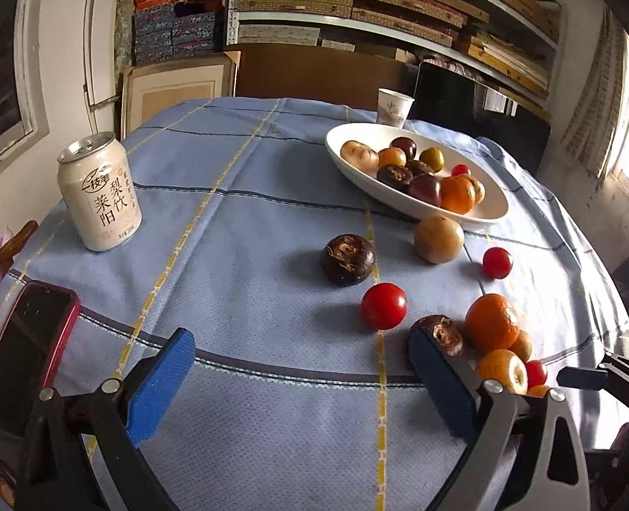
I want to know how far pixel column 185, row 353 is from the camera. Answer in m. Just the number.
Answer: 0.097
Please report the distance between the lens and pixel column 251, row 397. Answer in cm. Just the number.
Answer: 12.6
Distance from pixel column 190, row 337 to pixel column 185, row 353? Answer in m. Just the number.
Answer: 0.008
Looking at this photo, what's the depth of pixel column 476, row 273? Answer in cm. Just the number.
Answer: 22.1
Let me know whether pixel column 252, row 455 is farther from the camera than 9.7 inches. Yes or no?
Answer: no
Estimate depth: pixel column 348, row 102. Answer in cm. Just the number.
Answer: 115.1
